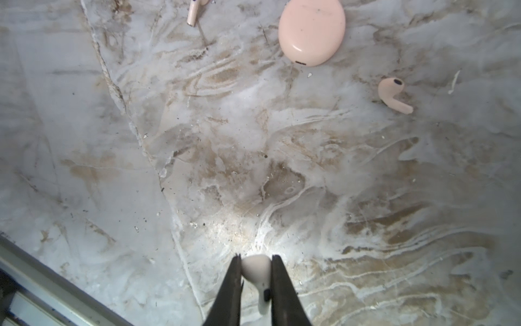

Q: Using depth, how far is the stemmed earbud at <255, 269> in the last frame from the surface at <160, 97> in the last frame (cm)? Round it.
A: The estimated distance from the surface at <160, 97> in the last frame to the stemmed earbud at <255, 269> in the last frame is 16 centimeters.
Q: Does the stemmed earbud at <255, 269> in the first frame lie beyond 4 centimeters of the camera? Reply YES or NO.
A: YES
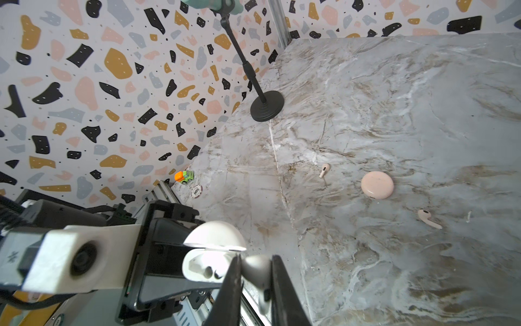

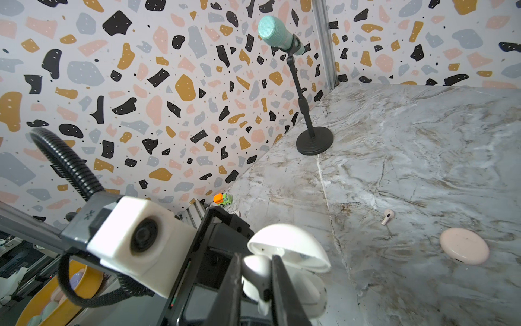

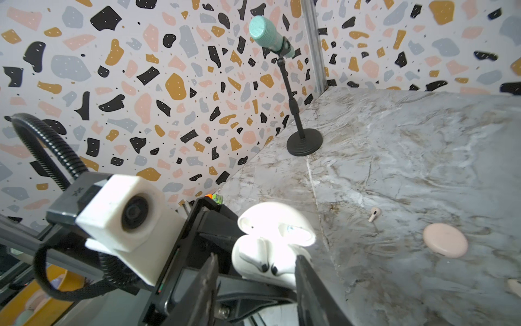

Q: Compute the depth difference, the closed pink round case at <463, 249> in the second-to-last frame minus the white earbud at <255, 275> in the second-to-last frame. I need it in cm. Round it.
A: Compared with the white earbud at <255, 275> in the second-to-last frame, the closed pink round case at <463, 249> in the second-to-last frame is farther from the lens by 19 centimeters.
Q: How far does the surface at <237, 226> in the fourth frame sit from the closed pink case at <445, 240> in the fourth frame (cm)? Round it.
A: The direct distance between the closed pink case at <445, 240> in the fourth frame and the surface at <237, 226> in the fourth frame works out to 34 centimeters.
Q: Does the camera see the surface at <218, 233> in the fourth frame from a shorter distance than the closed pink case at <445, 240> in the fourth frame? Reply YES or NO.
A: YES
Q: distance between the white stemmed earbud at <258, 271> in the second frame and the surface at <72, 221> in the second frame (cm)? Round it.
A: The distance of the white stemmed earbud at <258, 271> in the second frame from the surface at <72, 221> in the second frame is about 22 centimeters.
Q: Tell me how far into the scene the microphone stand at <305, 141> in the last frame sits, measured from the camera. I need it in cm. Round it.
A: The camera's distance to the microphone stand at <305, 141> in the last frame comes out to 58 centimeters.
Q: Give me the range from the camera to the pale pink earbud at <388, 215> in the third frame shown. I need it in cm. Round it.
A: From the lens, the pale pink earbud at <388, 215> in the third frame shown is about 35 centimeters away.
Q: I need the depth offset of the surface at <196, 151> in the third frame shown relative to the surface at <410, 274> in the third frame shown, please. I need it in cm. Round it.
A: The depth of the surface at <196, 151> in the third frame shown minus the depth of the surface at <410, 274> in the third frame shown comes out to 31 centimeters.
